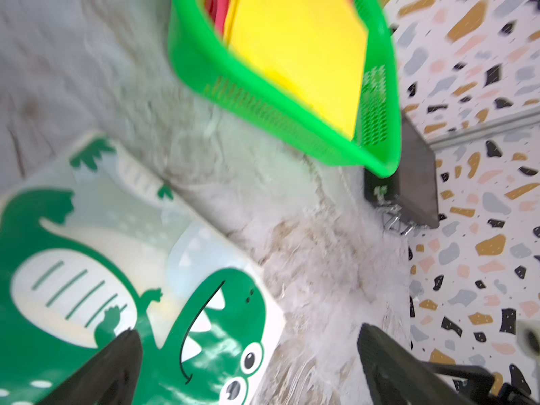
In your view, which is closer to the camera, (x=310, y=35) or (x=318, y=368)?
(x=310, y=35)

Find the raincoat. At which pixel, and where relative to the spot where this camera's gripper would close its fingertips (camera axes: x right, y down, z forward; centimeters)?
(71, 262), offset (-11.0, -2.0, 3.0)

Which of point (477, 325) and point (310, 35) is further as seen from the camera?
point (477, 325)

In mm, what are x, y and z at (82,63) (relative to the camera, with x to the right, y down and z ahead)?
(-149, -103, 170)

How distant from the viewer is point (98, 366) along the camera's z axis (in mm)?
66

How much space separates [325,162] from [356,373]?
338mm

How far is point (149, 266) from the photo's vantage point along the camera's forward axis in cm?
14.9

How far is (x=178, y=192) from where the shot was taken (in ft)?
0.697

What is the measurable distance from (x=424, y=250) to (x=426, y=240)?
2.9cm

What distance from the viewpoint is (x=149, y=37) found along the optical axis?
21.0 cm

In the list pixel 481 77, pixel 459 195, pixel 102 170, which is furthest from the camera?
pixel 459 195

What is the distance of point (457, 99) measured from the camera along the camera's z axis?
0.558 metres

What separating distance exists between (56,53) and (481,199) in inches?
32.99

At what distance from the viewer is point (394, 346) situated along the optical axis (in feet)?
0.263

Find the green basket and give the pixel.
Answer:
(280, 116)

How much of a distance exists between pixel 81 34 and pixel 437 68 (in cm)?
58.6

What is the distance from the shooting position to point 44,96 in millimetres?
151

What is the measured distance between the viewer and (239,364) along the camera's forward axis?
17.1cm

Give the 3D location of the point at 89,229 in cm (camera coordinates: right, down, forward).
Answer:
(-11.3, 1.6, 13.3)
